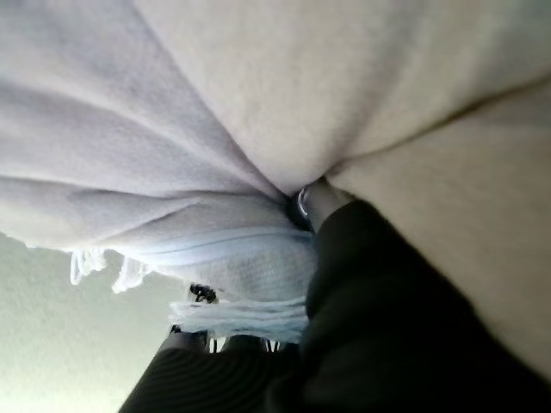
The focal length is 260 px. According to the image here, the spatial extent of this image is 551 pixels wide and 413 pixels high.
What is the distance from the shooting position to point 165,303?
0.567 metres

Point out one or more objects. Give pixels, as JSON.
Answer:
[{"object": "dark cover", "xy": [386, 317]}, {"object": "cushion", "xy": [258, 77]}]
